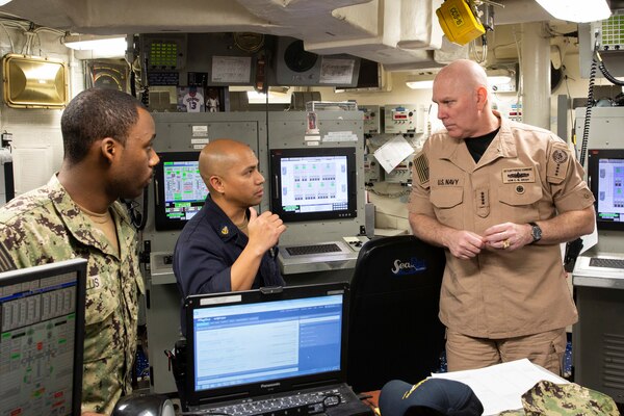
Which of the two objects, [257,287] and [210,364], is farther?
[257,287]

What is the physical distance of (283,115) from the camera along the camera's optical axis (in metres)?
4.37

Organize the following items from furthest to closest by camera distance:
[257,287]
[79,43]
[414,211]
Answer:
[79,43] > [414,211] > [257,287]

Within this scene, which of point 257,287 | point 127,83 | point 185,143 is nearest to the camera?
point 257,287

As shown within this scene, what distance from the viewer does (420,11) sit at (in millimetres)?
3623

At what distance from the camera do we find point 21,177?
620 cm

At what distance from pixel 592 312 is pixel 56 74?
5.38 metres

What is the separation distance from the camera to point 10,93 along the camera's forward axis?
234 inches

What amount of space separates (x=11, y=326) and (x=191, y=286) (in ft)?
3.20

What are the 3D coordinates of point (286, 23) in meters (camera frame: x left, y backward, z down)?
(0.13, -3.33, -0.98)

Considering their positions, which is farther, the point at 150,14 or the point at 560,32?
the point at 560,32

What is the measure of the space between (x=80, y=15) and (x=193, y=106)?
1.21m

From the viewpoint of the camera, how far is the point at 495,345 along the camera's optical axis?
103 inches

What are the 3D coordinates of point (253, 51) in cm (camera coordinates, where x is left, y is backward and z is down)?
(41, -439, -109)

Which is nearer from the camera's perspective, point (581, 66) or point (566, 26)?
point (581, 66)

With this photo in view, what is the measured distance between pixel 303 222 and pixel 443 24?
67.6 inches

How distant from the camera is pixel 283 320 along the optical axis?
168 centimetres

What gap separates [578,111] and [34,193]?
327 cm

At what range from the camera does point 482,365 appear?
257 cm

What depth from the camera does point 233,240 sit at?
7.43 feet

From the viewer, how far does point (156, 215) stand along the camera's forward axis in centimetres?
414

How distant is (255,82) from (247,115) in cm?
30

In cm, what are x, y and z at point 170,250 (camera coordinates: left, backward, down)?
(95, -421, 28)
